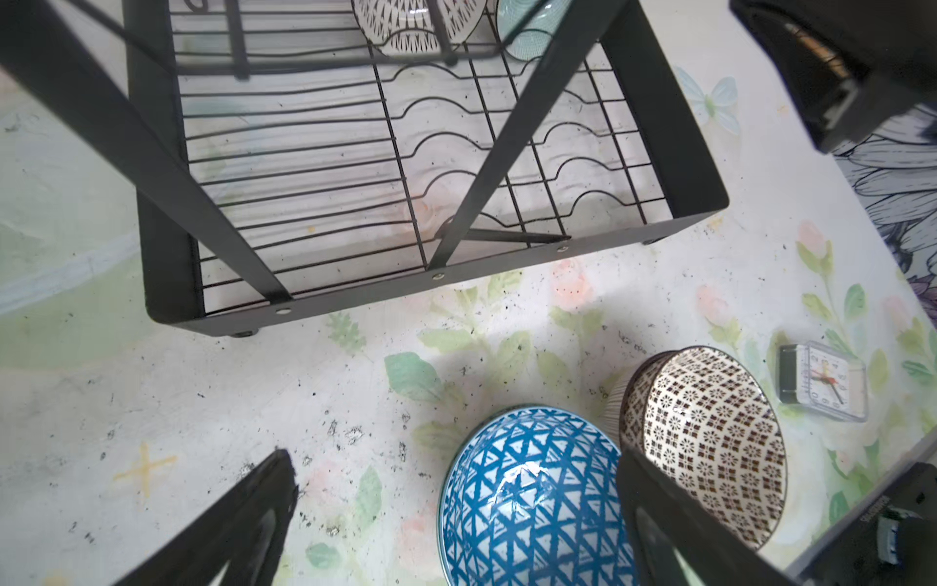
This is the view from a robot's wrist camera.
To bring the tool in line with the dish rack seen at <343, 176>, nudge it left.
To bring the tool in line with the blue bowl seen at <532, 526>, nudge it right.
For the arm to point straight at the blue bowl seen at <532, 526>, its up/down shift in the gripper's own frame is 15 cm down.
Along the camera's viewing axis, the blue bowl seen at <532, 526> is 22 cm out.
The axial distance from the jaws to the dish rack seen at <343, 176> is 22 cm.
